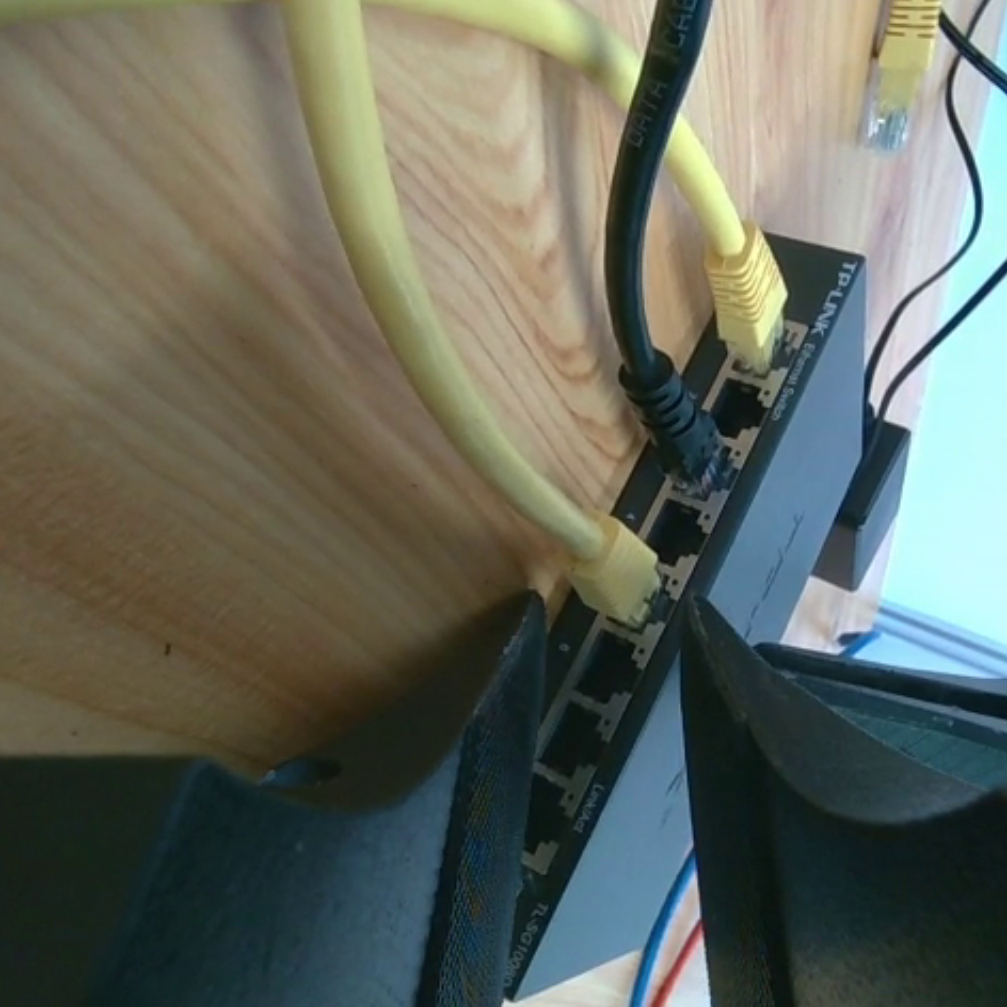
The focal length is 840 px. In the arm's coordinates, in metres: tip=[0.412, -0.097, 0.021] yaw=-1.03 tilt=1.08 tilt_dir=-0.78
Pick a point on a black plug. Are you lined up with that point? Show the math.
Black plug: pixel (681, 429)
Spot straight below the gripper: (607, 619)
Gap right in the picture ≈ 0.022 m
Gap up in the picture ≈ 0.029 m
Picture right, in the arm's axes = (cos(yaw), sin(yaw)) = (cos(-1.03), sin(-1.03)) = (0.515, -0.857)
Picture up, in the arm's axes = (-sin(yaw), cos(yaw)) = (0.857, 0.515)
Move = gap right × picture right + gap up × picture up = 0.022 × (0.515, -0.857) + 0.029 × (0.857, 0.515) = (0.036, -0.004) m
Goal = tip + move = (0.412, -0.097) + (0.036, -0.004) = (0.448, -0.101) m
Distance to move = √(0.036² + (-0.004)²) = 0.036 m
Lined up (within 0.02 m)? 0.036 ≥ 0.02, so no
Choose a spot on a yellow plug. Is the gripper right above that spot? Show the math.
Yellow plug: pixel (749, 286)
Spot straight below the gripper: (607, 619)
Gap right in the picture ≈ 0.041 m
Gap up in the picture ≈ 0.049 m
Picture right, in the arm's axes = (cos(yaw), sin(yaw)) = (cos(-1.03), sin(-1.03)) = (0.515, -0.857)
Picture up, in the arm's axes = (-sin(yaw), cos(yaw)) = (0.857, 0.515)
Move = gap right × picture right + gap up × picture up = 0.041 × (0.515, -0.857) + 0.049 × (0.857, 0.515) = (0.063, -0.010) m
Goal = tip + move = (0.412, -0.097) + (0.063, -0.010) = (0.475, -0.107) m
Distance to move = √(0.063² + (-0.010)²) = 0.064 m
Lined up (within 0.02 m)? 0.064 ≥ 0.02, so no
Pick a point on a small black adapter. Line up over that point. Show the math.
Small black adapter: pixel (871, 500)
Spot straight below the gripper: (607, 619)
Gap right in the picture ≈ 0.161 m
Gap up in the picture ≈ -0.070 m, after correcting for the viewing angle (in raw pixels, the point is above the landing spot)
Picture right, in the arm's axes = (cos(yaw), sin(yaw)) = (cos(-1.03), sin(-1.03)) = (0.515, -0.857)
Picture up, in the arm's axes = (-sin(yaw), cos(yaw)) = (0.857, 0.515)
Move = gap right × picture right + gap up × picture up = 0.161 × (0.515, -0.857) + (-0.070) × (0.857, 0.515) = (0.023, -0.174) m
Goal = tip + move = (0.412, -0.097) + (0.023, -0.174) = (0.435, -0.271) m
Distance to move = √(0.023² + (-0.174)²) = 0.176 m
Lined up before the move (within 0.02 m)? 0.176 ≥ 0.02, so no
